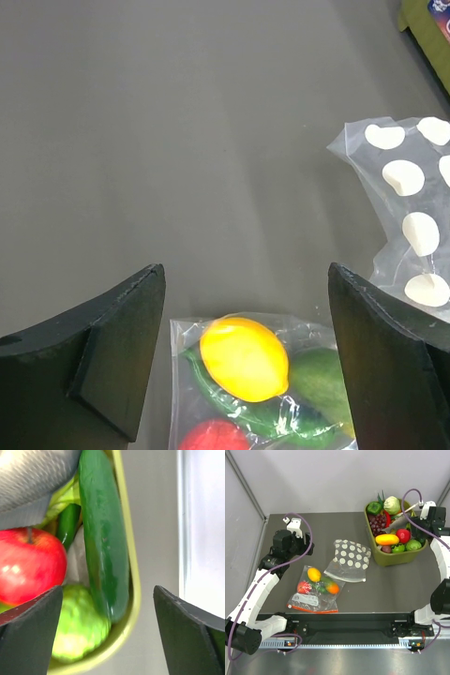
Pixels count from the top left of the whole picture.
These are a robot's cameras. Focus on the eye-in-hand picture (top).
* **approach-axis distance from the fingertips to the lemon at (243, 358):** 3 cm
